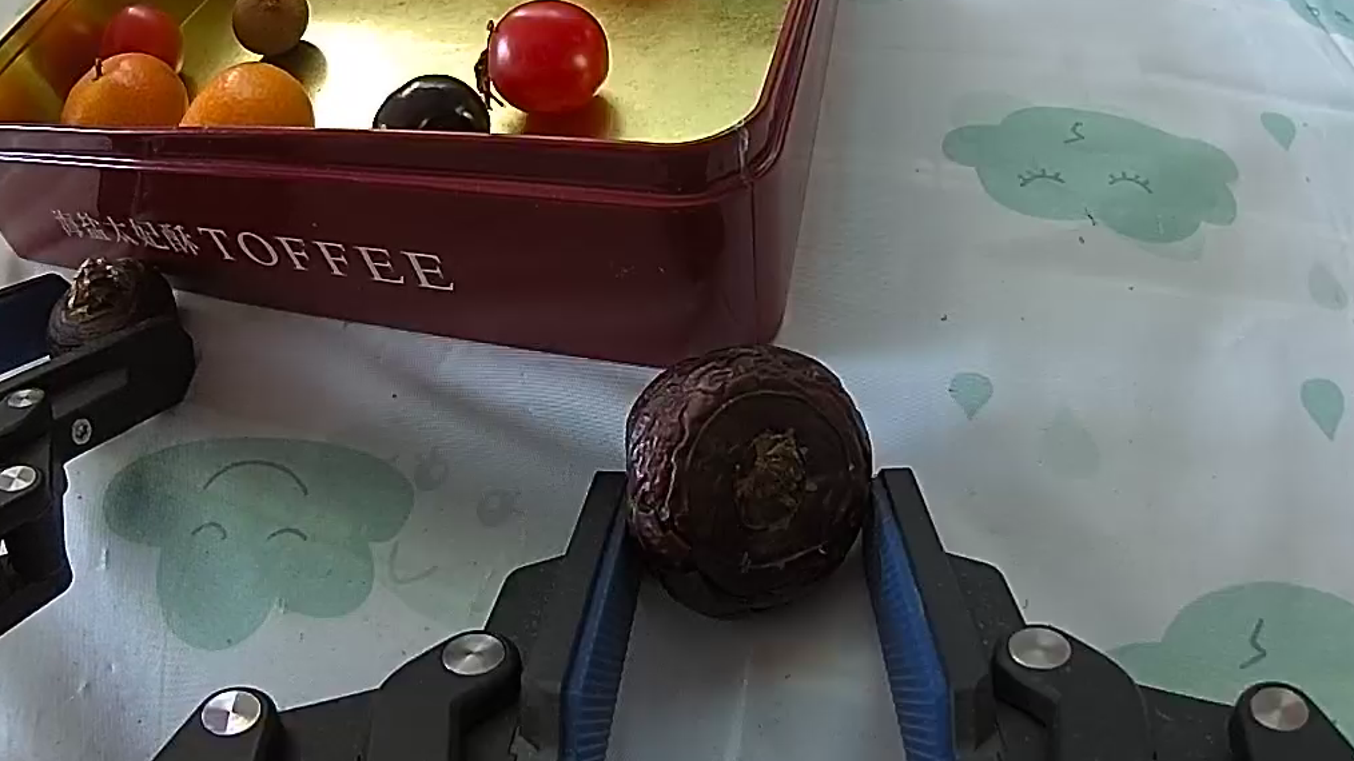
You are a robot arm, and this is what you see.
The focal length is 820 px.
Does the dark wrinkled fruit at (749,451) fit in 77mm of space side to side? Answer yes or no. yes
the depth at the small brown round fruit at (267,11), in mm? About 206mm.
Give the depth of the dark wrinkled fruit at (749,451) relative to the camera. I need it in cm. Around 10.7cm.
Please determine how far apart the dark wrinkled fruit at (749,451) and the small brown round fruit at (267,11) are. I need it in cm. Around 20.4cm, point to point.
